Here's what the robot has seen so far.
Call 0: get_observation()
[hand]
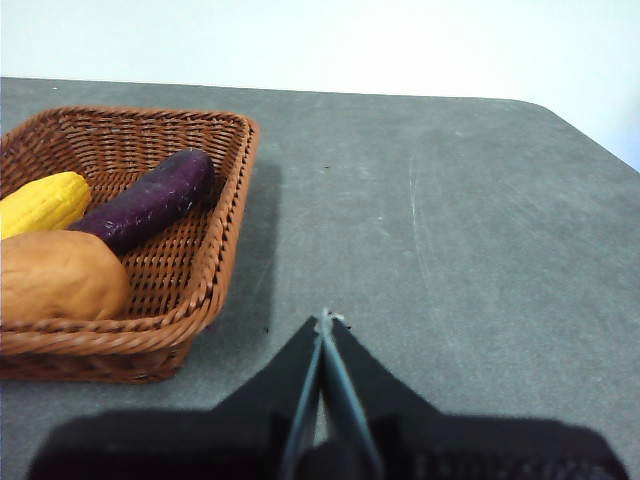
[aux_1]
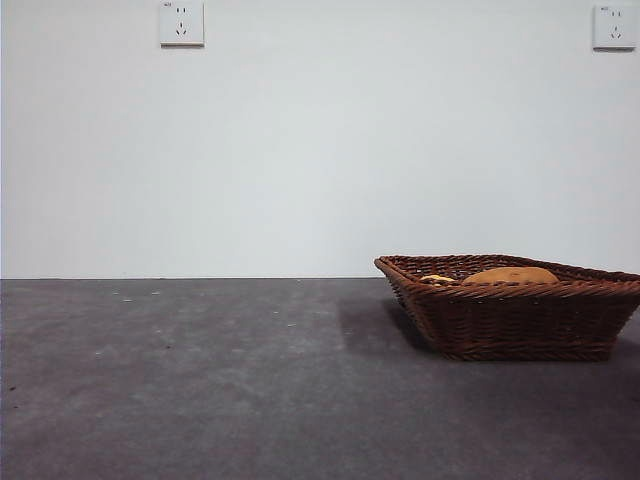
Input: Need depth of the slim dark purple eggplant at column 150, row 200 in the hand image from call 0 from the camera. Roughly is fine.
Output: 32 centimeters
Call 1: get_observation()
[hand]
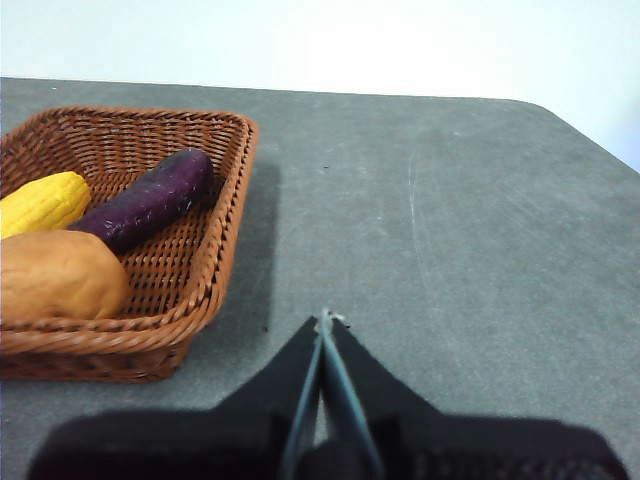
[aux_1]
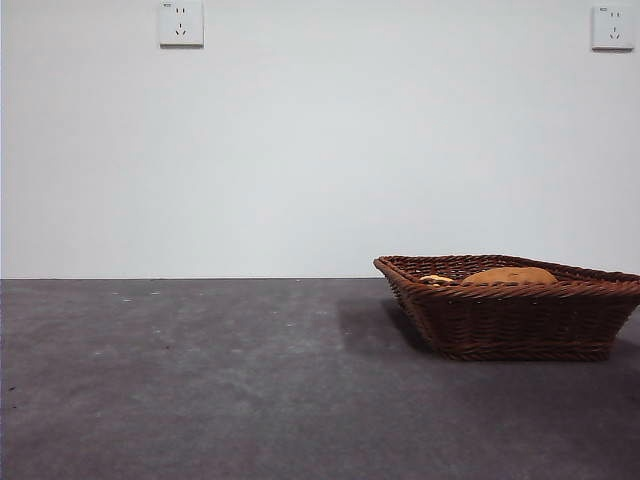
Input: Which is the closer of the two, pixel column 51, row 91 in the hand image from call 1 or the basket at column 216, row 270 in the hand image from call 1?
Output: The basket at column 216, row 270 in the hand image from call 1
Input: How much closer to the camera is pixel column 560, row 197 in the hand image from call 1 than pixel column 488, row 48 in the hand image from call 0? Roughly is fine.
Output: 21 centimeters
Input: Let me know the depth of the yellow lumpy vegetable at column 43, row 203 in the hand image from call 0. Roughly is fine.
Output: 30 centimeters
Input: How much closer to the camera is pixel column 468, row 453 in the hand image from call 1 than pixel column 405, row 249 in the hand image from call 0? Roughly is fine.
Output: 32 centimeters
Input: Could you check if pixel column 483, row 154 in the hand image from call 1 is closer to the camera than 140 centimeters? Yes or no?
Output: Yes
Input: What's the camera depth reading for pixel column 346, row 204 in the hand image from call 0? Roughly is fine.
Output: 43 centimeters
